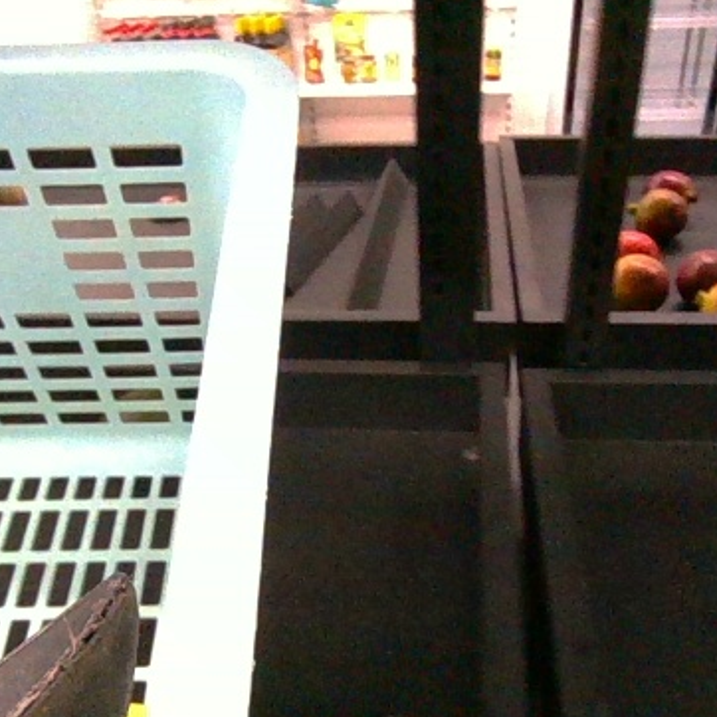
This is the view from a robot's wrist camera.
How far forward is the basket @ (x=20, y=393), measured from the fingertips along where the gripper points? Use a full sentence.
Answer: Moving straight along its axis, the tool tip reaches the level of the basket after 10.1 inches.
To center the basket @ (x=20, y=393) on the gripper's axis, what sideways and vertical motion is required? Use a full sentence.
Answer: The in-plane displacement from the gripper axis to the basket @ (x=20, y=393) amounts to 7.4 inches to the left and 4.0 inches down.
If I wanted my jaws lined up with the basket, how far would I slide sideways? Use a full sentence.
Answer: Measured sideways from the fingers, the position of the basket is 7.4 inches to the left.
